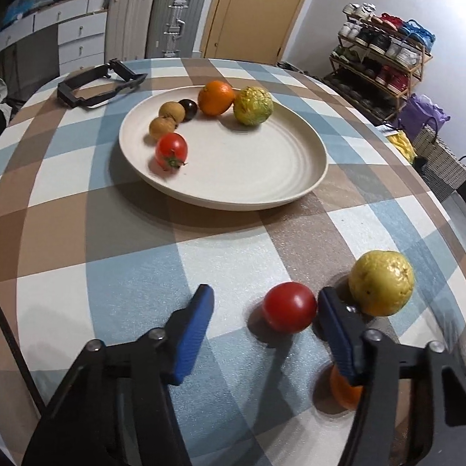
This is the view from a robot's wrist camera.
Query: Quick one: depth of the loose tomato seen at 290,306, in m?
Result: Approximately 0.112m.
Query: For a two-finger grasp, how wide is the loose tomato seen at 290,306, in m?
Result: I'd say 0.030m.
